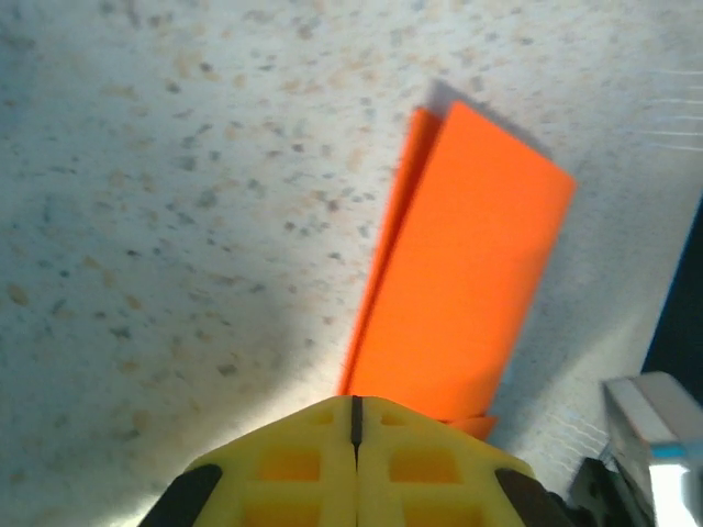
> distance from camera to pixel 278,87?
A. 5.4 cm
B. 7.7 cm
B
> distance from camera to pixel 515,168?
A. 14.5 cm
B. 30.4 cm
A
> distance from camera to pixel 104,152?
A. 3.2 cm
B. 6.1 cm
B
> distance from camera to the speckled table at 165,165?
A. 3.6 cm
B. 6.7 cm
B
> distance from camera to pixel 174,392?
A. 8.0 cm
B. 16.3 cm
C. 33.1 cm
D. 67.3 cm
A
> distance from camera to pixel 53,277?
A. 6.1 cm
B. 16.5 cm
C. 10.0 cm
A
